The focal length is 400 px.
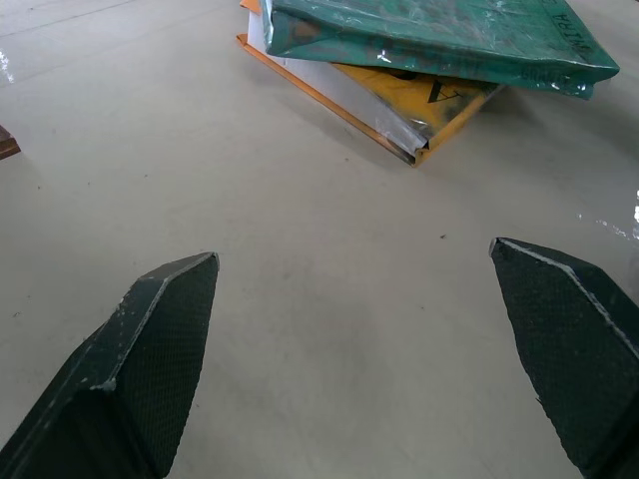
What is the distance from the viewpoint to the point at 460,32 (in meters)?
0.22

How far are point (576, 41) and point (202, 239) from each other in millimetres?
267

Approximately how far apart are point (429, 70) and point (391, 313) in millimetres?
140

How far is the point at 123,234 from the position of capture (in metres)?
0.15

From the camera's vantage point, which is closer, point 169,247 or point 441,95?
point 169,247

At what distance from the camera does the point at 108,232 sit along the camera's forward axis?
0.491 ft

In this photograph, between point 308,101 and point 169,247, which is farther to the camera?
point 308,101

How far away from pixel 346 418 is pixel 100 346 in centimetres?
8.8

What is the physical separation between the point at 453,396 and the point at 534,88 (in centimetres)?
19.5

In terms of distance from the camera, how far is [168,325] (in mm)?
70

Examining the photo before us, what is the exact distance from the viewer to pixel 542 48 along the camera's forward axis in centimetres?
23.4

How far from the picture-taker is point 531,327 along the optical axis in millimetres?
81

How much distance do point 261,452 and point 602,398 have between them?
0.293 ft

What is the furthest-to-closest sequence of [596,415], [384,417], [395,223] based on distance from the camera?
[395,223]
[384,417]
[596,415]

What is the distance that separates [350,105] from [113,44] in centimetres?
14.2

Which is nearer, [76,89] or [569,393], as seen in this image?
[569,393]

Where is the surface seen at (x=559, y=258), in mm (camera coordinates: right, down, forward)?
(48, 4, 78)

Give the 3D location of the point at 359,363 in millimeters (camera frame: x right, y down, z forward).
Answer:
(14, 43, 136)

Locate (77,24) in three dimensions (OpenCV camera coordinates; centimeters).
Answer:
(-14.4, -12.9, 23.0)

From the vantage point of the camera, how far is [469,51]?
0.21 metres

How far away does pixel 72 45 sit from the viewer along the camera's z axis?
0.713 feet

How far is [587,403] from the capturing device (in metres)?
0.06

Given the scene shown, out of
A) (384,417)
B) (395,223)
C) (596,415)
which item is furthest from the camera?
(395,223)
